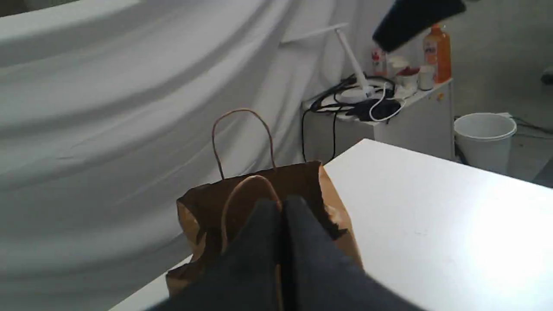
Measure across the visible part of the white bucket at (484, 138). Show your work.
Real size ≈ 28.0 cm
Edges: (454, 132), (511, 145)
Apparent size = √((511 − 454)² + (145 − 132)²) = 58 px
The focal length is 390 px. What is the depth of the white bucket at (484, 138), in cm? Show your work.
Distance from the camera = focal length × real size / apparent size = 390 × 28.0 / 58 = 188.3 cm
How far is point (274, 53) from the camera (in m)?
1.59
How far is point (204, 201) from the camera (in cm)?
51.2
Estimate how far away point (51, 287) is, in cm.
113.8
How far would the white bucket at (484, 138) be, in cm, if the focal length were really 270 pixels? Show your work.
Distance from the camera = focal length × real size / apparent size = 270 × 28.0 / 58 = 130.3 cm
